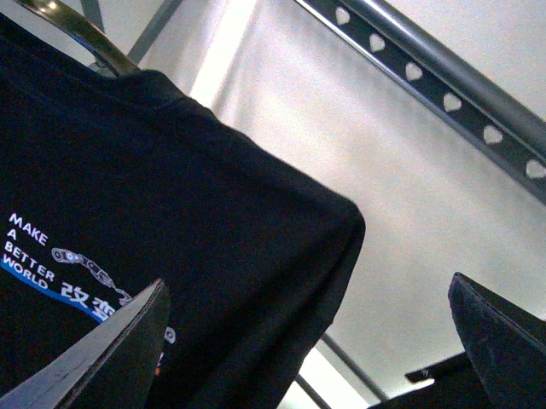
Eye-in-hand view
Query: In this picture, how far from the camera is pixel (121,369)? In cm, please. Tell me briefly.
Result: The range from the camera to pixel (121,369) is 7.7 centimeters.
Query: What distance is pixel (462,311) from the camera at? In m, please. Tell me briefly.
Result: The estimated depth of pixel (462,311) from the camera is 0.094 meters.
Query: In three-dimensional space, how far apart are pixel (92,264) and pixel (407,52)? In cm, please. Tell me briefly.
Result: A straight line from pixel (92,264) to pixel (407,52) would be 38.6 centimeters long.
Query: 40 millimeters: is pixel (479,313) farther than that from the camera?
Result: Yes.
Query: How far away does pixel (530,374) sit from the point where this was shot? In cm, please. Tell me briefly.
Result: From the lens, pixel (530,374) is about 7.3 centimeters away.
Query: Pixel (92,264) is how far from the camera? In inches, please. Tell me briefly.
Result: The z-distance from the camera to pixel (92,264) is 12.4 inches.
